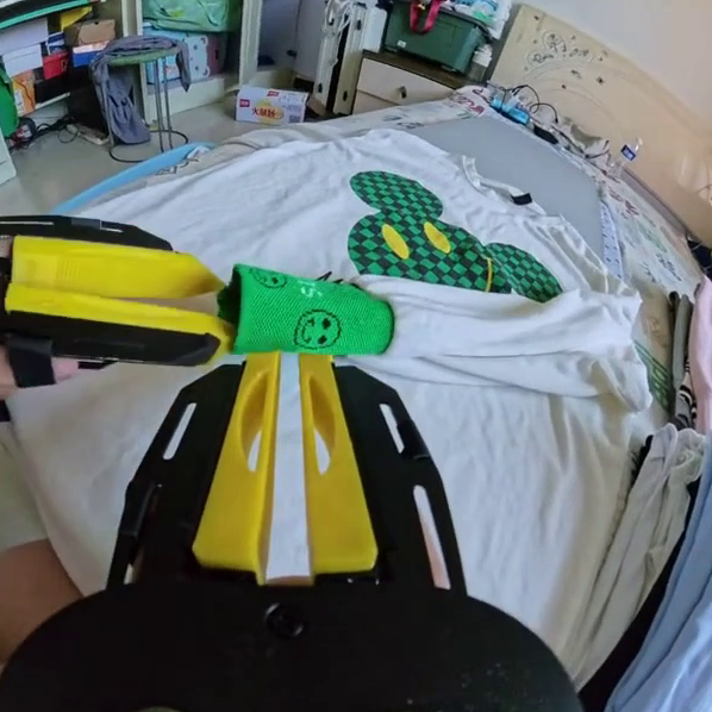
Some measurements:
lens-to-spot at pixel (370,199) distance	48.6 cm
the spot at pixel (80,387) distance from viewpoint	21.3 cm
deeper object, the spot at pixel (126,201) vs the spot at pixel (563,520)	the spot at pixel (126,201)
